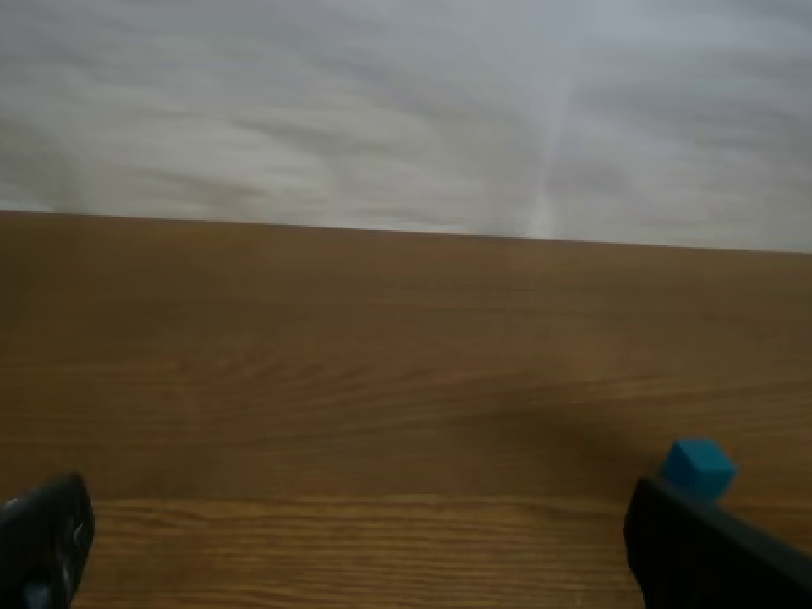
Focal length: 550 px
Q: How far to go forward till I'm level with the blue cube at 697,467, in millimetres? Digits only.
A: 187
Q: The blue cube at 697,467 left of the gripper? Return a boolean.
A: False
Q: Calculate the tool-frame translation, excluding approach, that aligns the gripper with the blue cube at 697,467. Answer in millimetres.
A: right by 189 / down by 155
